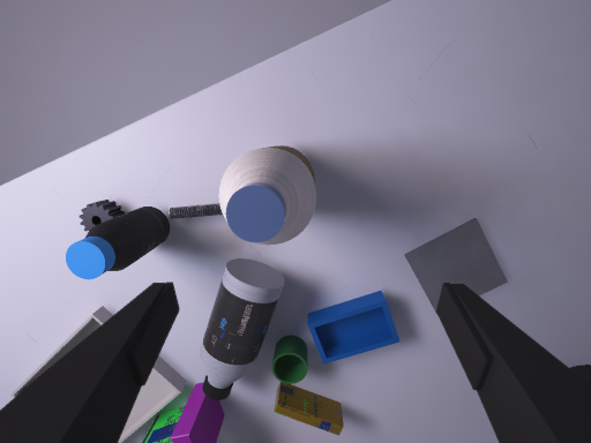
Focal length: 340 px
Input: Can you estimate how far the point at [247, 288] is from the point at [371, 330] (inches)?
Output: 6 inches
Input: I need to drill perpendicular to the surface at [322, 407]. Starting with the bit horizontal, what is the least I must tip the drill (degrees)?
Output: 0°
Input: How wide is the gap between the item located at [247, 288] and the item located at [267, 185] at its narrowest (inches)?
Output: 2 inches
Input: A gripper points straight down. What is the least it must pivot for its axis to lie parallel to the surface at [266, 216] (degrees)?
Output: 90°
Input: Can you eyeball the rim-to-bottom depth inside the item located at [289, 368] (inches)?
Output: 1 inch
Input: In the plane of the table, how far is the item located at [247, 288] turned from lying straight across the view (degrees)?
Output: 71°
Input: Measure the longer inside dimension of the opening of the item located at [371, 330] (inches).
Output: 3 inches
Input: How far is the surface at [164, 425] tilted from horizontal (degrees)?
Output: 90°
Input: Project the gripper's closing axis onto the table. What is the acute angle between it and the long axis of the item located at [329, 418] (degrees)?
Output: 22°
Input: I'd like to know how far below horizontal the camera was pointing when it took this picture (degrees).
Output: 76°
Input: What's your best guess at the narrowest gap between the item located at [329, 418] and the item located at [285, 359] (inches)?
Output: 1 inch
